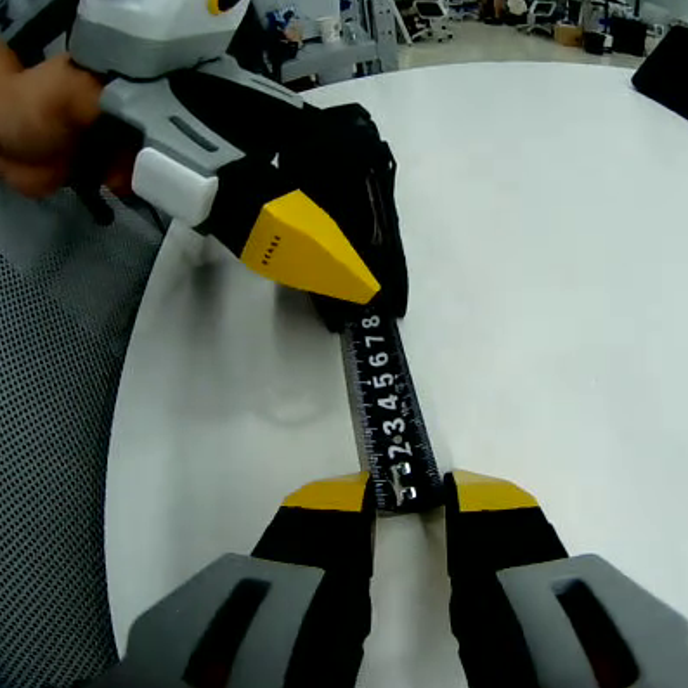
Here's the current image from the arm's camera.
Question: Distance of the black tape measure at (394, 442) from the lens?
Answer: 122 millimetres

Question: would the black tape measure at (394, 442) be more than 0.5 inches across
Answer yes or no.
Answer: yes

